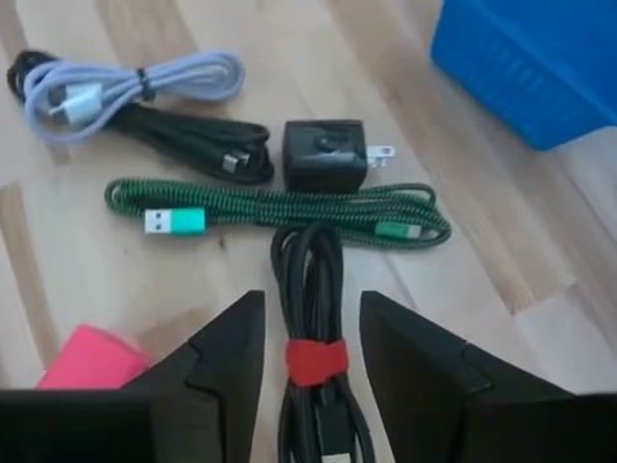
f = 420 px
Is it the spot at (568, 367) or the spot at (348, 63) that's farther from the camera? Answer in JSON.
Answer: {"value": "spot at (348, 63)"}
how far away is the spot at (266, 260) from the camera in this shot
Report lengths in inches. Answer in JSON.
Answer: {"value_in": 8.5}
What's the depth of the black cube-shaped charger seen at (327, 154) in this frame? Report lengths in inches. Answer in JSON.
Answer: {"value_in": 8.1}
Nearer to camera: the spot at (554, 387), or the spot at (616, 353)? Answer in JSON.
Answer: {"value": "spot at (554, 387)"}
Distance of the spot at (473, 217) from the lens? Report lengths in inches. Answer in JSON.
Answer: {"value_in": 9.4}
